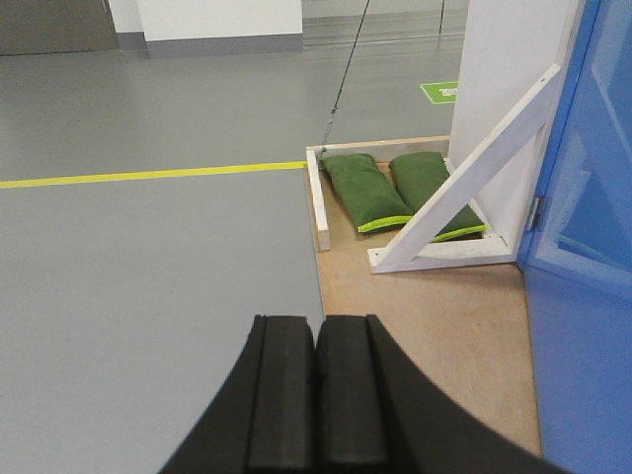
Is pixel (51, 353) or the door @ (583, 296) the nearer one? Tell me briefly.
Answer:
The door @ (583, 296), it seems.
For this image, is the camera closer to pixel (148, 105) or not, when compared with pixel (521, 281)?
Answer:
No.
In terms of distance from the camera, does pixel (287, 352) exceed pixel (118, 226)?
Answer:
No.
How far back from the lens is pixel (117, 186) in metres? Tell me briefly.
Answer:
Somewhere near 1.91 m.
In this photo, does pixel (209, 168) lie less than 0.93 m from the point the shot was taken from?
Answer:
No.
how far between pixel (209, 168) and the door @ (583, 296)
[metres] Tell me briefly.
Answer:
They're about 1.47 m apart.
